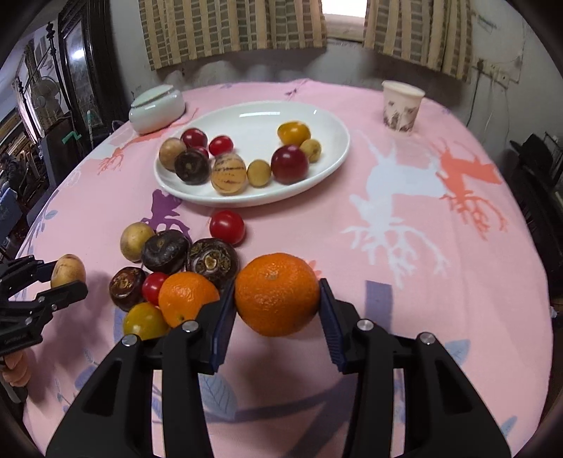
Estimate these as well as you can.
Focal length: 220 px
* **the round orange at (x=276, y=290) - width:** 4.3 cm.
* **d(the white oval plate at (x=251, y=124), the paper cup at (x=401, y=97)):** 24.7 cm.
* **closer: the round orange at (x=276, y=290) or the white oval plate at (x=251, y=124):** The round orange.
